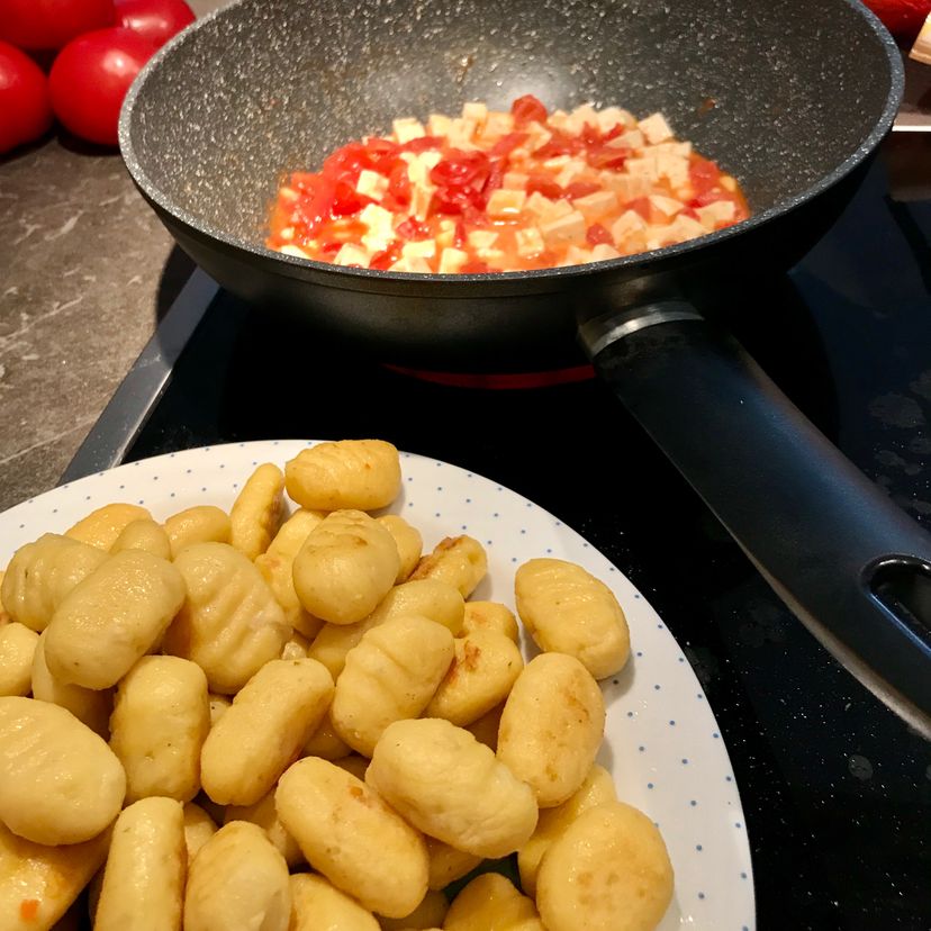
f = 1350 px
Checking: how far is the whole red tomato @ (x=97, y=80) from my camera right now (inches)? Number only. 26.3
